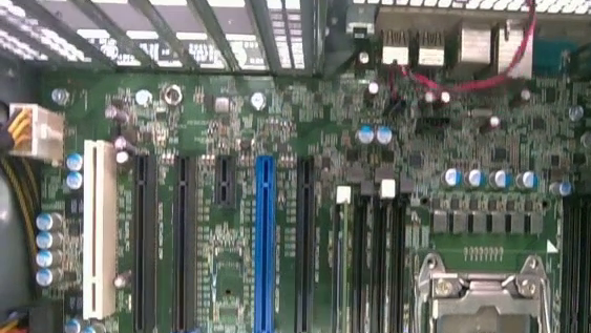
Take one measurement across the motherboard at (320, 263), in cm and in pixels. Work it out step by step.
Real span ≈ 26.7 cm
Endpoints: (55, 265), (562, 262)
Span in the image = √((562 − 55)² + (265 − 262)²) = 507 px
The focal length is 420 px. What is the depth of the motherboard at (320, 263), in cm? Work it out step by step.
Depth = focal length × real span / span in the image = 420 × 26.7 / 507 = 22.1 cm
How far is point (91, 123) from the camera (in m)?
0.21
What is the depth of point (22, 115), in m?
0.18
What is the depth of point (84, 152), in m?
0.21
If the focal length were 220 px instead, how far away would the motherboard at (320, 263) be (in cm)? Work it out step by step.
Depth = focal length × real span / span in the image = 220 × 26.7 / 507 = 11.6 cm
